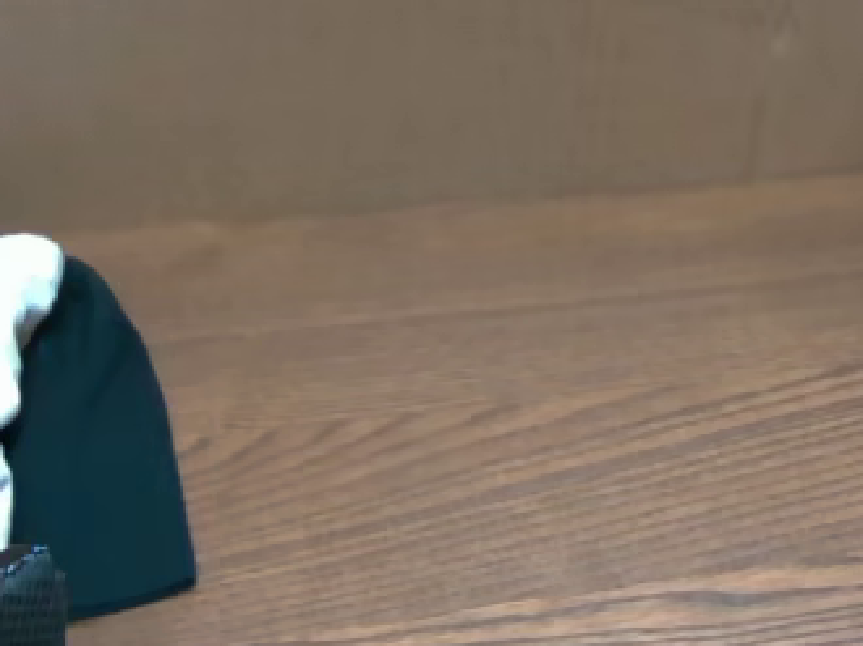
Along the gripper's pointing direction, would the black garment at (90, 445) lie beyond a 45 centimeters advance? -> No.
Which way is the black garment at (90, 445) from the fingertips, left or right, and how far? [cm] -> Left: 16 centimeters.
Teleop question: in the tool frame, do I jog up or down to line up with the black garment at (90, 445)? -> Down.
